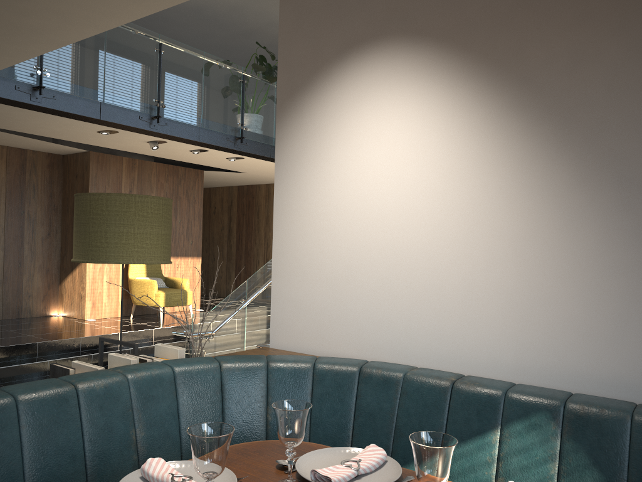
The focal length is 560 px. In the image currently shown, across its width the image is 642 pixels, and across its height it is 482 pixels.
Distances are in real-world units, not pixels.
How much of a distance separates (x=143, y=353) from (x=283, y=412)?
6879mm

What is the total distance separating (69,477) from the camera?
60.3 inches

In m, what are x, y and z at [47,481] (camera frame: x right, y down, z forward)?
(-0.73, 0.62, 1.49)

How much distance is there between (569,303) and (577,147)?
49 cm

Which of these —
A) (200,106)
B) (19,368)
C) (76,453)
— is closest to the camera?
(76,453)

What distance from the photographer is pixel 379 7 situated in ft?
7.19

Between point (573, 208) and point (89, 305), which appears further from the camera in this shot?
point (89, 305)

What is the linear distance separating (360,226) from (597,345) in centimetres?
95

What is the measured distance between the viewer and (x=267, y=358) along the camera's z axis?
6.81ft

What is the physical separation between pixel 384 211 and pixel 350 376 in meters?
0.64

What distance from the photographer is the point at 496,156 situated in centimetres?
190

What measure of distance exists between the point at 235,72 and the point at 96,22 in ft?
15.1

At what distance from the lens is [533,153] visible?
1828 mm

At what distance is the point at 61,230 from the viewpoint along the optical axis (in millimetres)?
9321

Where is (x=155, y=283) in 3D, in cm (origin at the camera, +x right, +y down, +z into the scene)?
(-260, 55, 875)

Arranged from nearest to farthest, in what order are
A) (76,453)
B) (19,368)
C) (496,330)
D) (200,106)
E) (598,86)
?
(76,453), (598,86), (496,330), (19,368), (200,106)

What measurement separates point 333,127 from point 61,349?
6038 millimetres

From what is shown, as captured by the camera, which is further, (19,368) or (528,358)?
(19,368)

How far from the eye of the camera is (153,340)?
321 inches

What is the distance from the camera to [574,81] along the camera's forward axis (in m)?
1.76

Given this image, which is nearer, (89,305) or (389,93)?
(389,93)

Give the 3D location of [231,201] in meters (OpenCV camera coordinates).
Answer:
(-2.16, -1.14, 13.36)

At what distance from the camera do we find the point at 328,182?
2.32 meters
